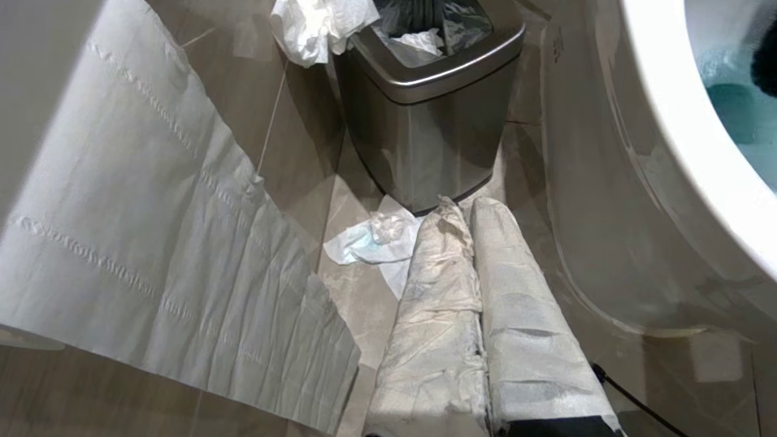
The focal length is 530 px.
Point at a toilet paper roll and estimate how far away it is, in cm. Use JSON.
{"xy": [17, 151], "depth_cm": 13.9}
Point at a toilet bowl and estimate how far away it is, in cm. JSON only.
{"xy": [653, 151], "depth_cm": 38.2}
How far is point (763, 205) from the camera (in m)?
0.340
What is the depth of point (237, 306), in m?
0.269
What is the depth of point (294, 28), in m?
0.543
